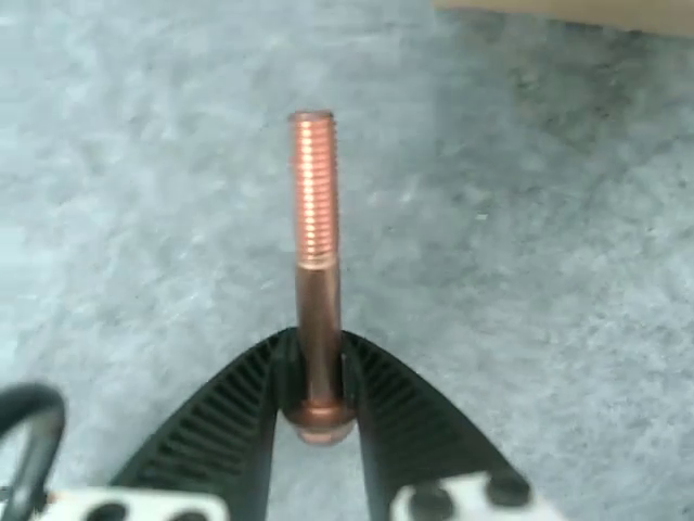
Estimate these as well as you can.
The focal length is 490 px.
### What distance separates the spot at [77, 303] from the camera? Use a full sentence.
Measured from the camera, the spot at [77, 303] is 0.202 m away.

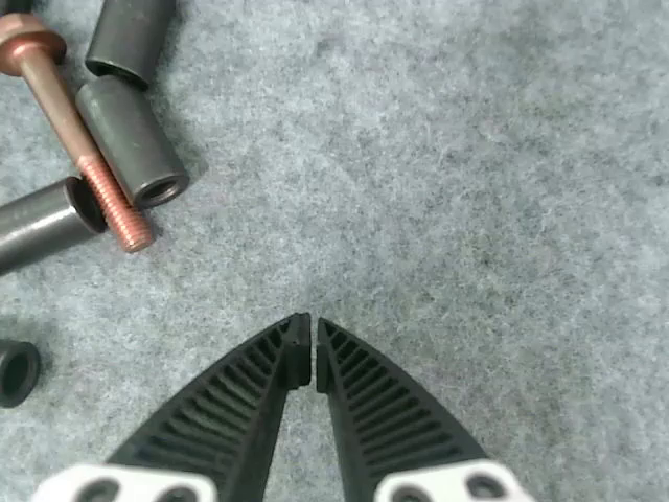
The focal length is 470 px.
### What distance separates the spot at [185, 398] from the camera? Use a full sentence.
Measured from the camera, the spot at [185, 398] is 0.094 m away.

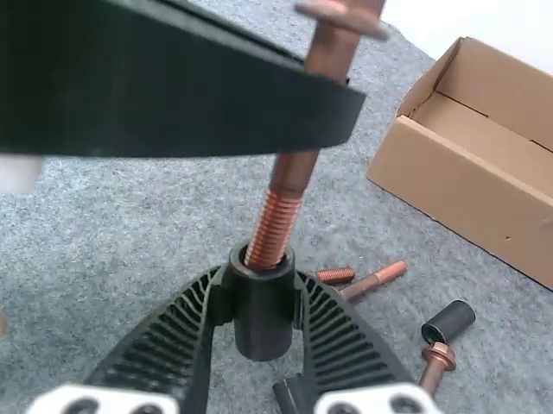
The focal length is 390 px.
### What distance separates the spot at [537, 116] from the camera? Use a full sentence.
Measured from the camera, the spot at [537, 116] is 0.402 m away.

